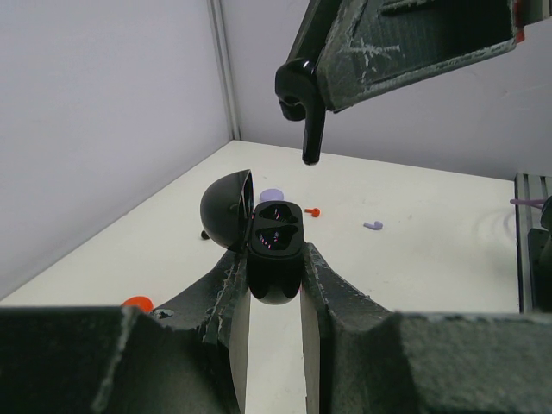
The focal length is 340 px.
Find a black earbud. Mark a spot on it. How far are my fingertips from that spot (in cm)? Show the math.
Where the fingertips would meet: at (276, 251), depth: about 14.9 cm
Black earbud: at (302, 96), depth: about 10.4 cm
Forward = object depth - fingertip depth = 10.4 - 14.9 = -4.5 cm
Right of the fingertips: about 0.8 cm
Down from the fingertips: about -5.3 cm
Distance = sqrt(forward^2 + right^2 + down^2) = sqrt((-4.5)^2 + 0.8^2 + (-5.3)^2) = 7.0 cm
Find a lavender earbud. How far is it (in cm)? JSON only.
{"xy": [373, 226], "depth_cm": 60.4}
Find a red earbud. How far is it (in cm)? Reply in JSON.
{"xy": [312, 211], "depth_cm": 64.8}
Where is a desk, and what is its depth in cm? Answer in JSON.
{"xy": [414, 260], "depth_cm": 53.1}
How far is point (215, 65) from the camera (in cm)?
89.0
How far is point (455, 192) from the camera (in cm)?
67.2
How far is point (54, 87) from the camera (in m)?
0.559
